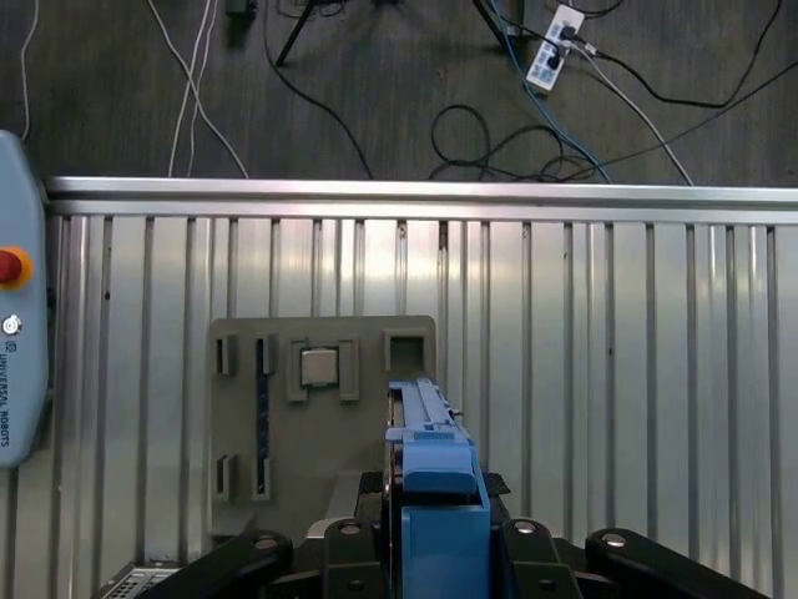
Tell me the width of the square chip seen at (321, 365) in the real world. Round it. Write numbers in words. three centimetres
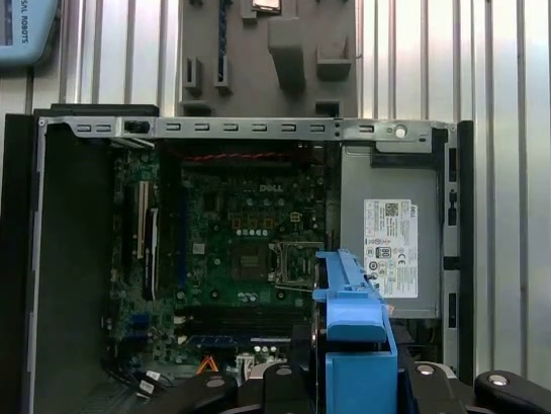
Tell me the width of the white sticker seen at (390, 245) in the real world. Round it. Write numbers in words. four centimetres
